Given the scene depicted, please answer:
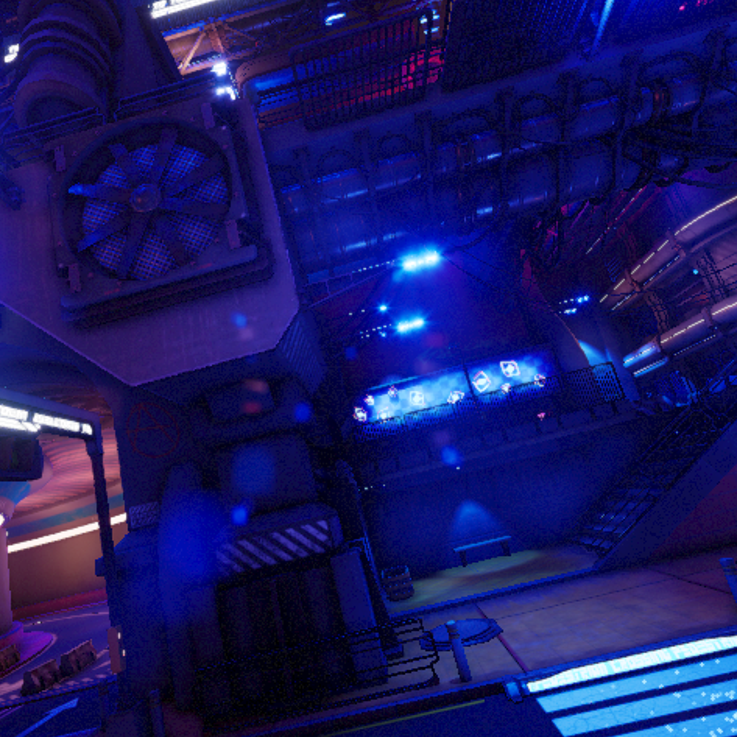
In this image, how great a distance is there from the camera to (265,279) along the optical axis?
406 inches

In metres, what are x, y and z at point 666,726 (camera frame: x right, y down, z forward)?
(4.14, 5.04, 7.24)

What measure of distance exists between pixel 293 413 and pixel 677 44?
12595 millimetres

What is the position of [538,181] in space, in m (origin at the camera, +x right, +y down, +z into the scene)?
(4.49, -5.00, 13.91)

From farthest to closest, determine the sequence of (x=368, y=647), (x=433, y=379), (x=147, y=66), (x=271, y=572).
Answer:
(x=433, y=379) → (x=147, y=66) → (x=271, y=572) → (x=368, y=647)

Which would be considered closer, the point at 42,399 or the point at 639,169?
the point at 42,399

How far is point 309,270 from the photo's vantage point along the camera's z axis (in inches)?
562

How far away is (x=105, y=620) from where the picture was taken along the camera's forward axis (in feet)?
113

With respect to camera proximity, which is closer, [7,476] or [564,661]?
[7,476]

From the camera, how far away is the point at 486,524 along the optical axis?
72.8 feet

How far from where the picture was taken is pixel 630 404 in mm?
23351

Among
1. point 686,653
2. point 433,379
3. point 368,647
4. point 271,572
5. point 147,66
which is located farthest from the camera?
point 433,379

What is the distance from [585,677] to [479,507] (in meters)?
13.3

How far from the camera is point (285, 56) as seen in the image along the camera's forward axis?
37716 mm

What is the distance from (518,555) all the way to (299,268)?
15.1 m

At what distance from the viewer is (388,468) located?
2294 cm

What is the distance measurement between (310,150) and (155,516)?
11.1 metres

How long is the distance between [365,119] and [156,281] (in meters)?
6.34

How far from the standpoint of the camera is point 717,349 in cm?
2890

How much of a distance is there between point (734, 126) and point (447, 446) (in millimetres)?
14773

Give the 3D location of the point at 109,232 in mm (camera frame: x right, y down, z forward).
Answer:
(-5512, -2867, 10233)

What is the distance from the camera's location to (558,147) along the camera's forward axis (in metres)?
13.4

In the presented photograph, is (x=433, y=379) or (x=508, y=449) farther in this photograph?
(x=433, y=379)
